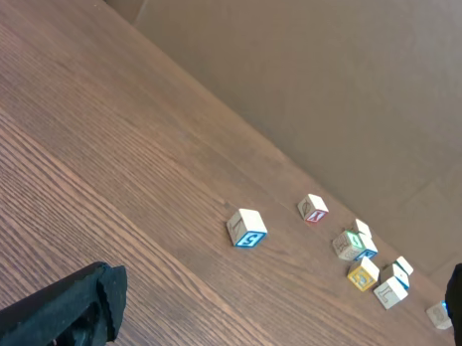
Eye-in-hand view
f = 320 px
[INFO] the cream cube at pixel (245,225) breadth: 4 cm
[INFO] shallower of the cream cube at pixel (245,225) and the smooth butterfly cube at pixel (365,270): The cream cube
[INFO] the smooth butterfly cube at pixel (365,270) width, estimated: 4 cm
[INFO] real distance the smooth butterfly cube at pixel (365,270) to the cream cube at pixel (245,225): 20 cm
